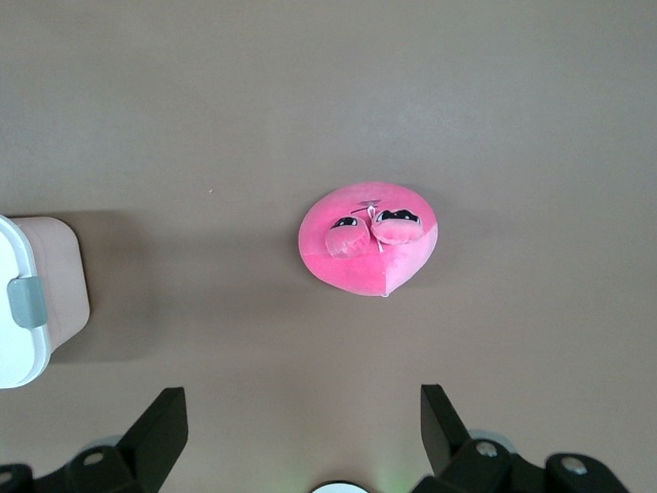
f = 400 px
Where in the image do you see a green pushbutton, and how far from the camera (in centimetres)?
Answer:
Not in view
I'm curious how wide the toy is. Report lengths in centimetres.
Answer:
17.1
